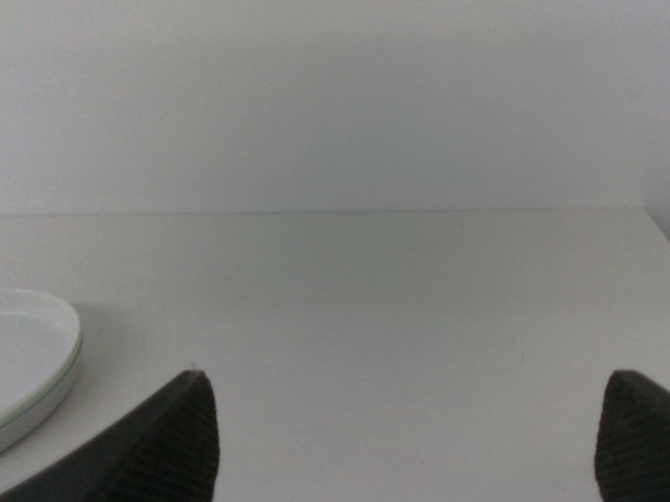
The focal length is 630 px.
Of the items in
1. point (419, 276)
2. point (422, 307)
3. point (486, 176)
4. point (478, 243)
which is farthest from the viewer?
point (486, 176)

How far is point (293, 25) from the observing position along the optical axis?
0.571 meters

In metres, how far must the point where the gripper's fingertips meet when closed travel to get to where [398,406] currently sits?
0.275

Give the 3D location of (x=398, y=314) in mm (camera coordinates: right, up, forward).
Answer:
(48, -48, 474)

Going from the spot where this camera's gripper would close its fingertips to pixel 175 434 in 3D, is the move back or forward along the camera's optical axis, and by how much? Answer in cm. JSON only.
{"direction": "back", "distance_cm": 1.9}

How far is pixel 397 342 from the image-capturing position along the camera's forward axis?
1.449 feet

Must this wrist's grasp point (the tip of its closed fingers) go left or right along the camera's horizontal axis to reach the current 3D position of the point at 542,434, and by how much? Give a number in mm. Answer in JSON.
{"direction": "right", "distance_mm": 104}

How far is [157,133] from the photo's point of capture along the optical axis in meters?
0.638

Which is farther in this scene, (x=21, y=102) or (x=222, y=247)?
(x=21, y=102)

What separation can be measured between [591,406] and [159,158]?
0.470m

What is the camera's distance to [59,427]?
0.391 meters

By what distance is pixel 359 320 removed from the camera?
0.470 m

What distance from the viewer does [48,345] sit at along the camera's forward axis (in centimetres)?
45.6

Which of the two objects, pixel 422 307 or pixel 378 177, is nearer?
pixel 422 307

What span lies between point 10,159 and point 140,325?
1.004ft

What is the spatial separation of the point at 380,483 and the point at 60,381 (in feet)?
0.713

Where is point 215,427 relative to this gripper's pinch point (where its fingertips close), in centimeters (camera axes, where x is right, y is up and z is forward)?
(-3.6, -0.1, 0.1)

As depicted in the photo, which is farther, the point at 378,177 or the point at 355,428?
the point at 378,177

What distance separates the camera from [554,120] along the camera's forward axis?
59.2 cm

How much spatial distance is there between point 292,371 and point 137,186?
33.7cm

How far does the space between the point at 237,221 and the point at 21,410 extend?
28.8 cm

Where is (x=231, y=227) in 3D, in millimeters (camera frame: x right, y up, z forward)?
(-100, 22, 619)

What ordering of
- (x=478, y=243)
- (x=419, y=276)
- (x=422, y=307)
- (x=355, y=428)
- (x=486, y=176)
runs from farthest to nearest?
1. (x=486, y=176)
2. (x=478, y=243)
3. (x=419, y=276)
4. (x=422, y=307)
5. (x=355, y=428)

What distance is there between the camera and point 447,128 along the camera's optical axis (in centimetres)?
60.6

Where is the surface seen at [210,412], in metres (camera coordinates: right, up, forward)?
(-0.022, -0.029, 0.114)

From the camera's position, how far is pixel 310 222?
2.053 ft

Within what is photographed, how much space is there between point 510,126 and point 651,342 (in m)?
0.259
